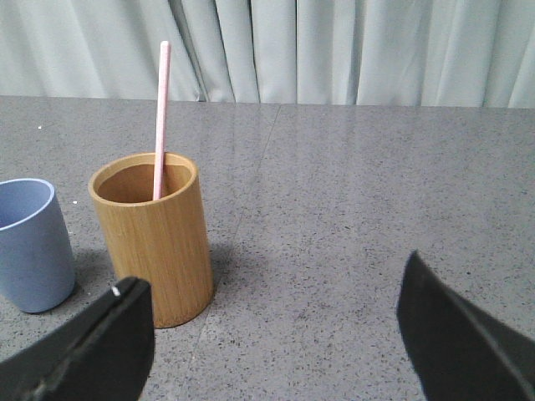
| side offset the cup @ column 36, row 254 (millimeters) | left by 191 |
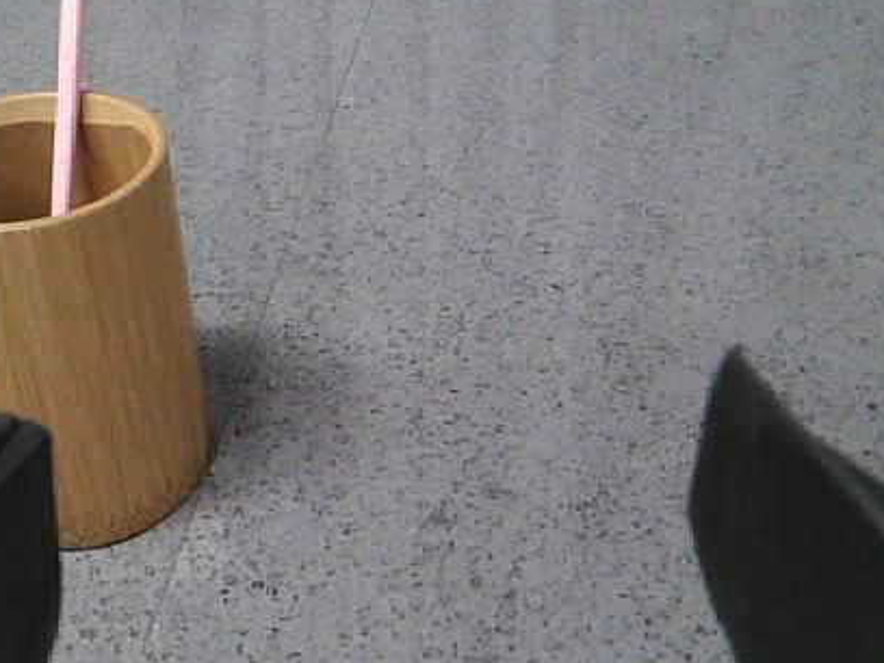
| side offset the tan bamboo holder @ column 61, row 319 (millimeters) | left by 85 |
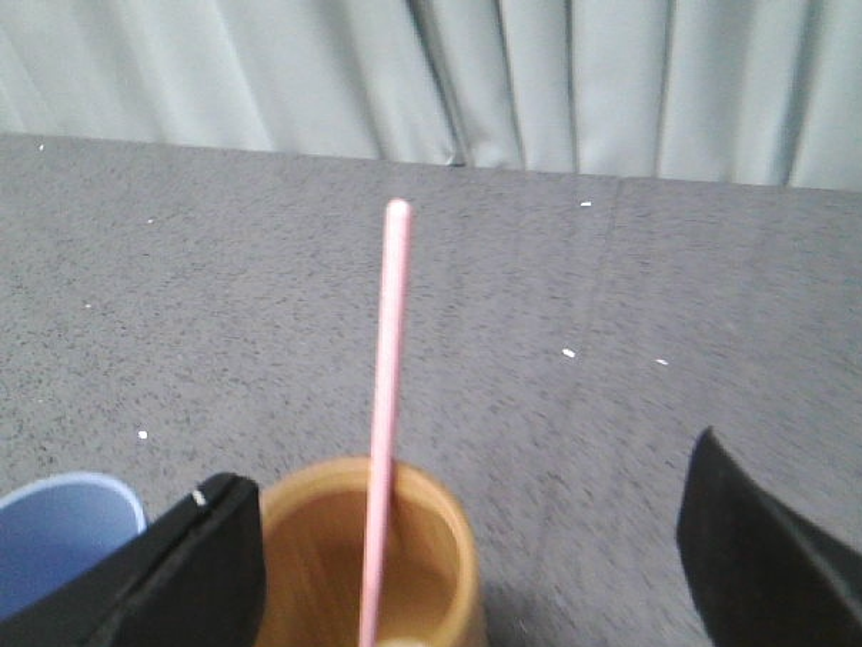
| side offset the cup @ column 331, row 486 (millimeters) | left by 46 |
